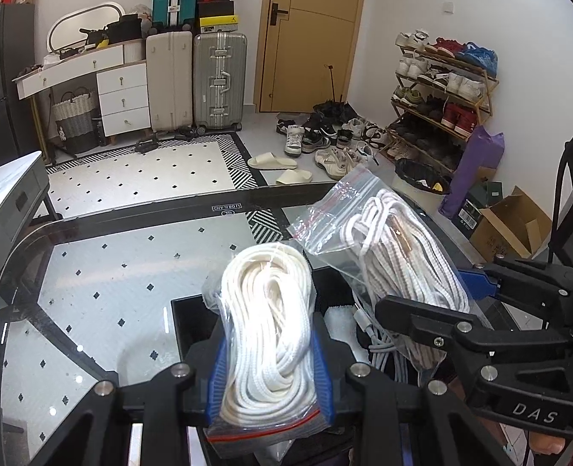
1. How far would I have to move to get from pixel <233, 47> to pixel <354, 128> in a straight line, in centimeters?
106.1 cm
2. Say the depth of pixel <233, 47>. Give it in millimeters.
1303 mm
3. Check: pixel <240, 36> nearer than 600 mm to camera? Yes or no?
No
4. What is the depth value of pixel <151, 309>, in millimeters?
648 mm
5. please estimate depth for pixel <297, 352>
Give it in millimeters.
97 mm
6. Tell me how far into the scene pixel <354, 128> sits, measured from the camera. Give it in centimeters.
184.6 cm
